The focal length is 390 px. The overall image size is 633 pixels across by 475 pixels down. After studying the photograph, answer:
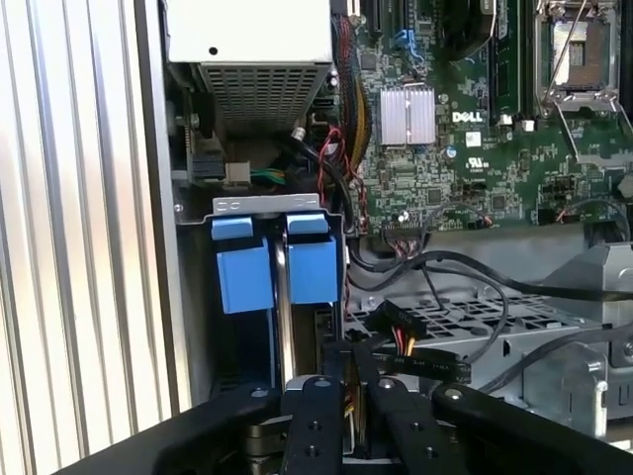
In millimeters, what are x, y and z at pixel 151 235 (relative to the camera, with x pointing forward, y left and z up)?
(309, 132, 6)

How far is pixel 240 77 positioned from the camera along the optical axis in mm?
164

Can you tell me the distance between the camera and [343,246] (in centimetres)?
16.9

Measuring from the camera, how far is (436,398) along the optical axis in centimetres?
10.5

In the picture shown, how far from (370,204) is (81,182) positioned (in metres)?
0.223

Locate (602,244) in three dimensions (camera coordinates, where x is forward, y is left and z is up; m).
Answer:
(0.263, -0.194, -0.002)

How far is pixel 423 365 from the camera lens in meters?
0.162

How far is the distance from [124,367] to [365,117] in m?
0.269

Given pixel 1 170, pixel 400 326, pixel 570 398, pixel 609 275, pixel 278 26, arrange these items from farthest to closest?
pixel 1 170 > pixel 609 275 > pixel 570 398 > pixel 400 326 > pixel 278 26

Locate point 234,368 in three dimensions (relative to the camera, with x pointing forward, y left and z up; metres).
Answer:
(0.274, 0.058, -0.089)

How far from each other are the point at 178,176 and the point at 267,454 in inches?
4.41

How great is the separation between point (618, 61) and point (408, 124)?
199mm

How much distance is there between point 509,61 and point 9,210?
395 millimetres

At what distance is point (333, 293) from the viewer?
171 mm

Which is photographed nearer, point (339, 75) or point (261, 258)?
point (261, 258)

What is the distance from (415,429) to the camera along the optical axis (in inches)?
3.46

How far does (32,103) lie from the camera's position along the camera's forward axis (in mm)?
285

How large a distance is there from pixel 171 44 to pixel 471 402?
15.4cm

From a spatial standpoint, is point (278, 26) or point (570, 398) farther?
point (570, 398)

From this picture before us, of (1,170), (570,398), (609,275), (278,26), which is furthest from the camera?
(1,170)

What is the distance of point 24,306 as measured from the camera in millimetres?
298

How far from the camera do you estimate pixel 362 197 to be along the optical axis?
0.306 metres
